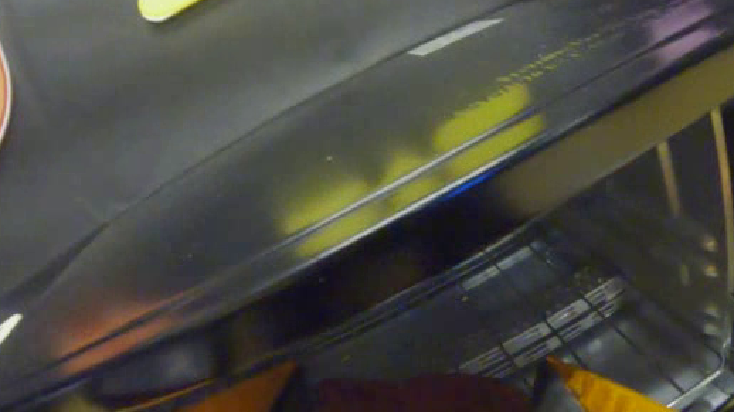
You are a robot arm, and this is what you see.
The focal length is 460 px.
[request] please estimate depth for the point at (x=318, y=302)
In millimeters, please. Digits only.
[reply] 78
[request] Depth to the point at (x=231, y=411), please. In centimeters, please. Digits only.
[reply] 11.3
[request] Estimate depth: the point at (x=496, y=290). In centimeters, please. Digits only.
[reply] 25.8
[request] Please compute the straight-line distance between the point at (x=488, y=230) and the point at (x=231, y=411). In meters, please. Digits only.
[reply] 0.094
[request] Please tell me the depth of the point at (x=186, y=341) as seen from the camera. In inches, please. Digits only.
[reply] 3.1
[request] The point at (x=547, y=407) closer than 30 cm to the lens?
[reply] yes
